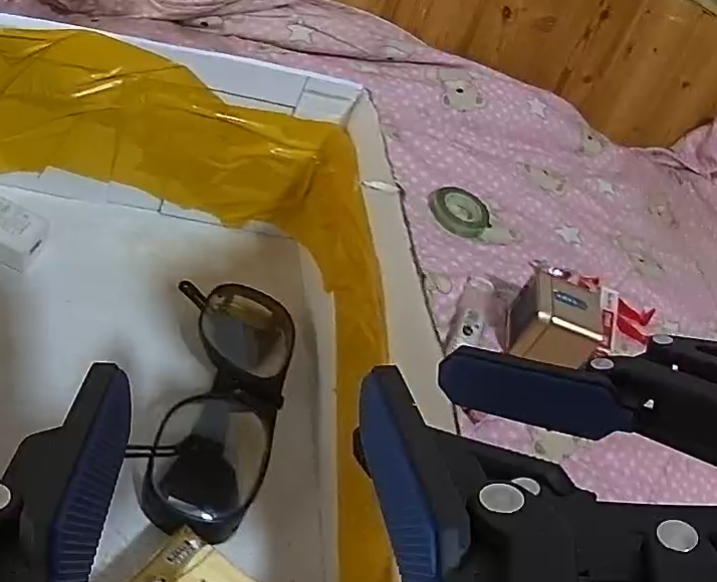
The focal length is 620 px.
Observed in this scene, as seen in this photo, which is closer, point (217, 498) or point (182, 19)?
point (217, 498)

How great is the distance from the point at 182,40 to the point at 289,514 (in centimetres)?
40.6

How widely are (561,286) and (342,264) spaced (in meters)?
0.171

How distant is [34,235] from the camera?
11.95 inches

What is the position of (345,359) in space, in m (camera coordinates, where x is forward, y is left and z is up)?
(0.290, 0.005, -0.032)

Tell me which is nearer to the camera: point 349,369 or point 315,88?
point 349,369

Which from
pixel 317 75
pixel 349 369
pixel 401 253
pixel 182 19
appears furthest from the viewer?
pixel 182 19

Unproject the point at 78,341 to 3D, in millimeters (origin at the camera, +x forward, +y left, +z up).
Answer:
(292, 141, -29)

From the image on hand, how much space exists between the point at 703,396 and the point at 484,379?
6.5 centimetres

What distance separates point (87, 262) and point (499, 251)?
1.015ft

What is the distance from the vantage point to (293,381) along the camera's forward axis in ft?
1.083

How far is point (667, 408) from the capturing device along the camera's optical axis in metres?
0.156

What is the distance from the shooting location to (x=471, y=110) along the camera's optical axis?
57.9 centimetres

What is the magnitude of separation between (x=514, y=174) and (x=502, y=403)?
0.411m

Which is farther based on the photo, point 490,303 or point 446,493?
point 490,303

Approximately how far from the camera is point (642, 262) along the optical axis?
1.820 feet

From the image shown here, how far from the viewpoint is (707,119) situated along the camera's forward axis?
2.338ft

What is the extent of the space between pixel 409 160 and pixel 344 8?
17.7cm

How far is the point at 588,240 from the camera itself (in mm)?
540

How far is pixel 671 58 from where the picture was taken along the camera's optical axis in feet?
2.102

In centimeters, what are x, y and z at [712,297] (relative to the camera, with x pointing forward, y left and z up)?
(56.5, -37.0, -1.7)

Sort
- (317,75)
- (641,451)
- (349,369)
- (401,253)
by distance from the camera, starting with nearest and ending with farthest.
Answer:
(401,253), (349,369), (317,75), (641,451)

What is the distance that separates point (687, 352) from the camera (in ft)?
0.551
